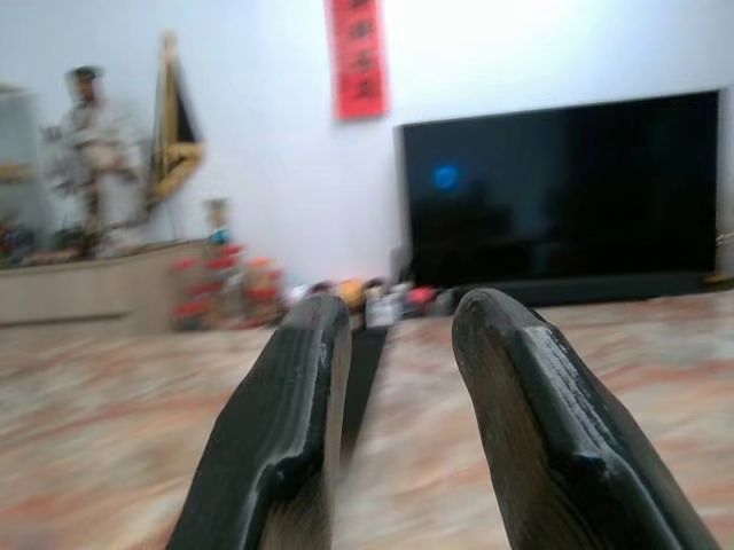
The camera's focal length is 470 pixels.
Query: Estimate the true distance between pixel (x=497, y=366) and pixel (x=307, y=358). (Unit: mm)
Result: 31 millimeters
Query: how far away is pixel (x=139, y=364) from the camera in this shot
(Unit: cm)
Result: 86 centimeters
